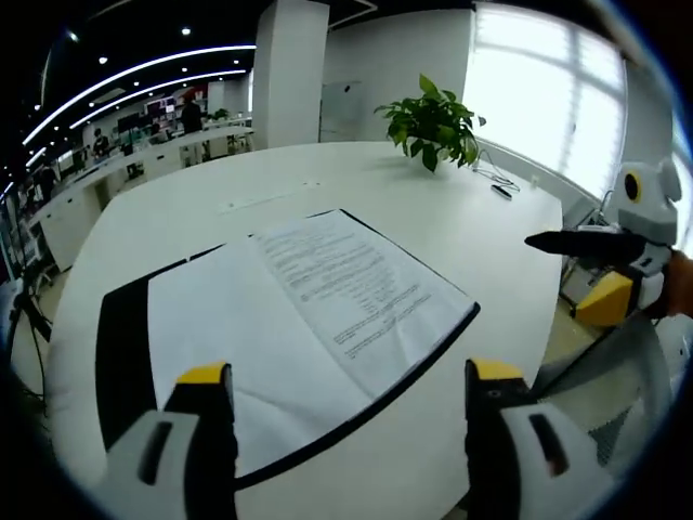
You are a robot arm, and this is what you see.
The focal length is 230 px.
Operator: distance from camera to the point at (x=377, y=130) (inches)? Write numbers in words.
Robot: one hundred four inches
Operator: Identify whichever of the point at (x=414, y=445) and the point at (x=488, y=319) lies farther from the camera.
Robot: the point at (x=488, y=319)
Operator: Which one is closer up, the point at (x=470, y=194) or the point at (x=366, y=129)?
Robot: the point at (x=470, y=194)
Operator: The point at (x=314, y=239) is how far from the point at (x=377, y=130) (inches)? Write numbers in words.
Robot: one hundred thirteen inches
